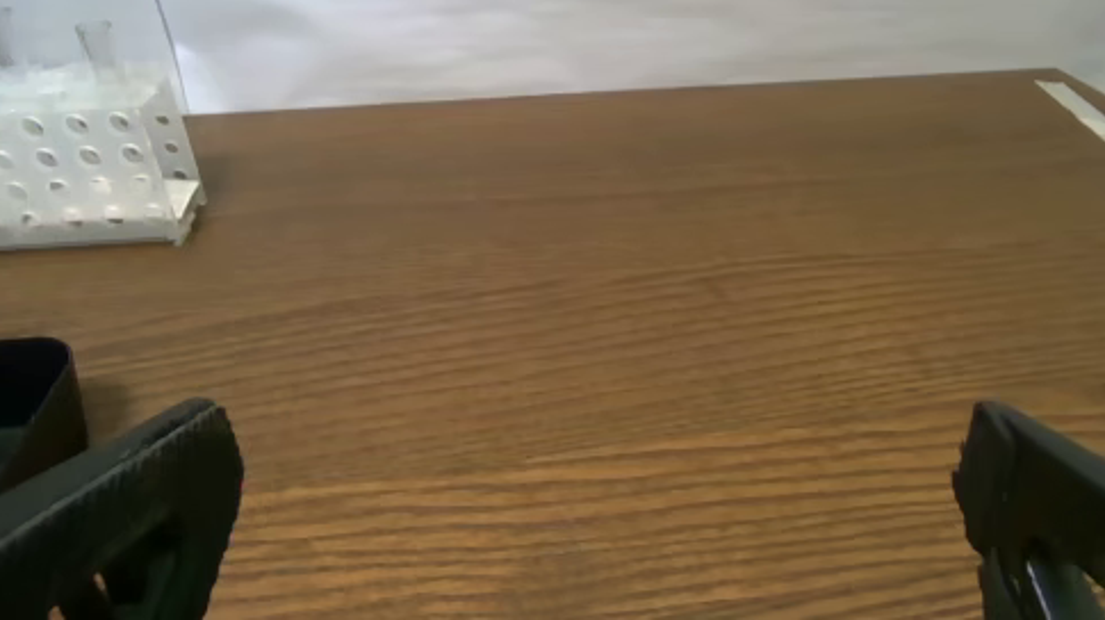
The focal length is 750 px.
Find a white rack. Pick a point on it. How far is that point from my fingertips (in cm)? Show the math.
Where the fingertips would meet: at (603, 438), depth ~ 9.8 cm
White rack: at (39, 160), depth ~ 40.0 cm
Forward = object depth - fingertip depth = 40.0 - 9.8 = 30.2 cm
Right of the fingertips ~ -30.4 cm
Down from the fingertips ~ -6.0 cm
Straight-line distance = sqrt(forward**2 + right**2 + down**2) = sqrt(30.2**2 + (-30.4)**2 + (-6.0)**2) = 43.3 cm
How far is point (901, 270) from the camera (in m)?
0.43
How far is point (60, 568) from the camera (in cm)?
6.7
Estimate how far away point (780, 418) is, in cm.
33.2
